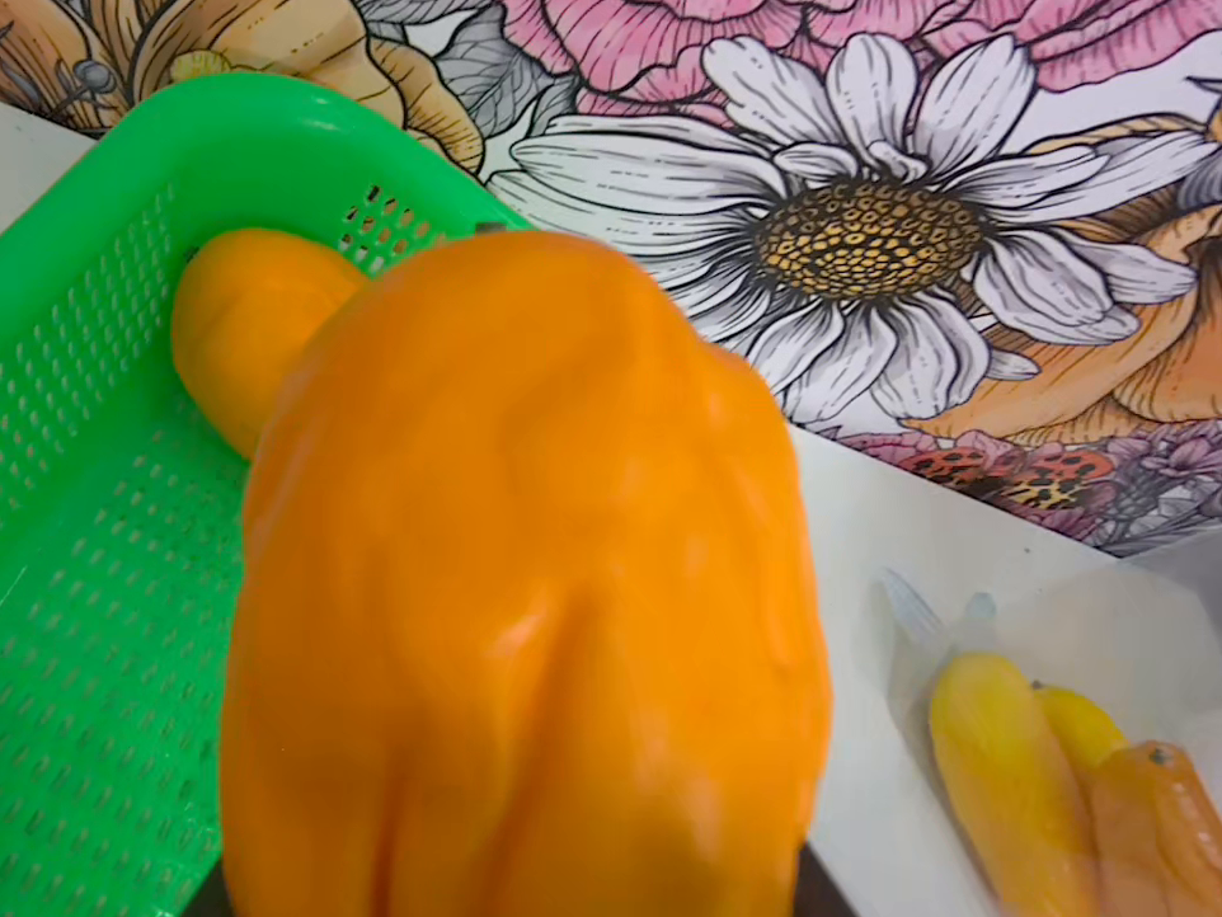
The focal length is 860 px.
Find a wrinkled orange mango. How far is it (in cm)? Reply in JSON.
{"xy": [513, 696], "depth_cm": 6.7}
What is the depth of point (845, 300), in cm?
44.2
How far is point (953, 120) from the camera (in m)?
0.351
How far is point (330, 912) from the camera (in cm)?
6.9
